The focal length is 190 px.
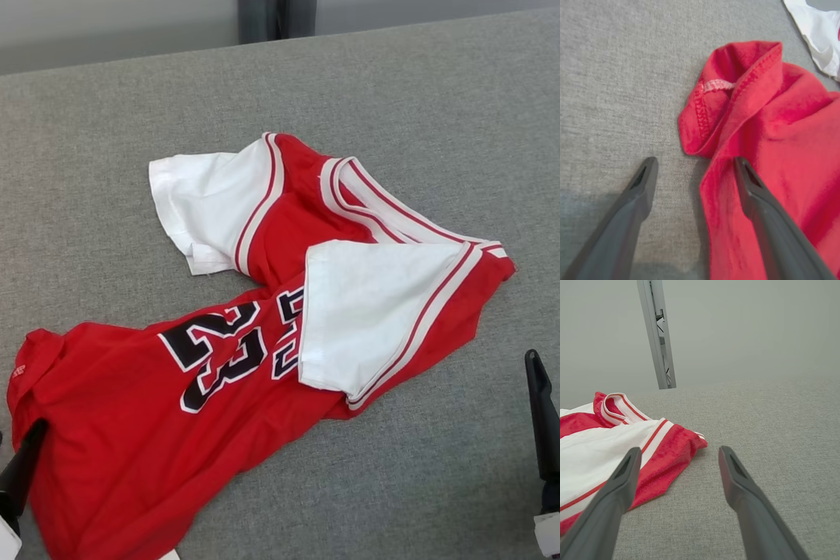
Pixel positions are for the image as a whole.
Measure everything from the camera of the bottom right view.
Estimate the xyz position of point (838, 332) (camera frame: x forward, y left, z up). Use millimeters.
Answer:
(624, -422, 269)

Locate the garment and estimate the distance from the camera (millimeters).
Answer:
[576, 454], 178 millimeters

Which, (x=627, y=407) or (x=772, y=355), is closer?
(x=627, y=407)

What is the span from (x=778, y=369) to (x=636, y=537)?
26.52 inches

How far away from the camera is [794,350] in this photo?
650 millimetres

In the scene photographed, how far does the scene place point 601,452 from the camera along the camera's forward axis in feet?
0.603

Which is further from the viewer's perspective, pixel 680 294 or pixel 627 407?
pixel 680 294

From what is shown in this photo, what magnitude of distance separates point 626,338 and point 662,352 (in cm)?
12.0

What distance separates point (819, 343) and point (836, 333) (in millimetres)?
50

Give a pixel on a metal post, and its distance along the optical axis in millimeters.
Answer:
(658, 338), 600 millimeters

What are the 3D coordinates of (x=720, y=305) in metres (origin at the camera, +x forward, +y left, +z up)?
(0.568, -0.059, 0.335)

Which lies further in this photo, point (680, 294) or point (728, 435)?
point (680, 294)

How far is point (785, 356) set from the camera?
2.166ft

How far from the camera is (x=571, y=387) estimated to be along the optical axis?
636 millimetres

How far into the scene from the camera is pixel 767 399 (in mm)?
341

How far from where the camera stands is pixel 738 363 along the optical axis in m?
0.664

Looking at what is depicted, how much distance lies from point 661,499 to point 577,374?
629 millimetres

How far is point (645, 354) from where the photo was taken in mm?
618

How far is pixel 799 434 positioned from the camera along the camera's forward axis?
0.252 metres
